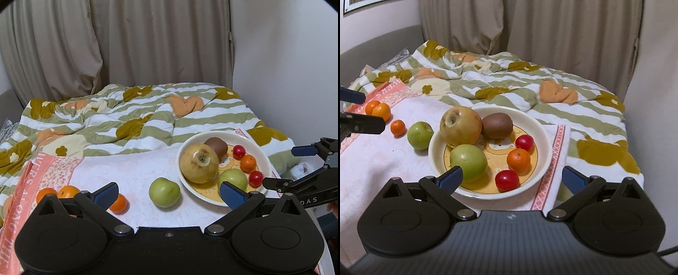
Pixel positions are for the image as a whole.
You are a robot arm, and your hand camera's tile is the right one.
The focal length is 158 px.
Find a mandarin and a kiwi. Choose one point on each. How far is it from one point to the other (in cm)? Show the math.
Mandarin: at (518, 161), depth ≈ 22.6 cm
Kiwi: at (497, 126), depth ≈ 27.1 cm
Gap across the image ≈ 6.2 cm
Depth gap = 27.1 - 22.6 = 4.5 cm
Distance = √(gap across the image² + depth gap²) = √(6.2² + 4.5²) = 7.7 cm
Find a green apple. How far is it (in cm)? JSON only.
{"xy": [468, 161], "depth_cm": 19.6}
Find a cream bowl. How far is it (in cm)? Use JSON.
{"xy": [543, 135], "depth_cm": 27.2}
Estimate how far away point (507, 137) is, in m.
0.298
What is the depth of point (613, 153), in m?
0.387
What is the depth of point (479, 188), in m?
0.214
